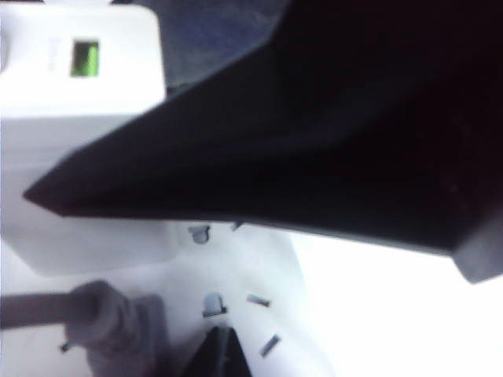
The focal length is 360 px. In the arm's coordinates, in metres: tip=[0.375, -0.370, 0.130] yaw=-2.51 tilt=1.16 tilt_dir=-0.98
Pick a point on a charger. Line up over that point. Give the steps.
Charger: pixel (78, 94)
Spot straight below the gripper: (223, 332)
Offset right in the picture ≈ -0.026 m
Offset up in the picture ≈ 0.017 m
Picture right, in the arm's axes = (cos(yaw), sin(yaw)) = (cos(-2.51), sin(-2.51)) = (-0.807, -0.590)
Picture up, in the arm's axes = (-sin(yaw), cos(yaw)) = (0.590, -0.807)
Move = offset right × picture right + offset up × picture up = -0.026 × (-0.807, -0.590) + 0.017 × (0.590, -0.807) = (0.031, 0.002) m
New position = tip + move = (0.375, -0.370) + (0.031, 0.002) = (0.406, -0.368) m
Distance to move = √(0.031² + 0.002²) = 0.031 m
Lined up already (within 0.02 m)? 0.031 ≥ 0.02, so no
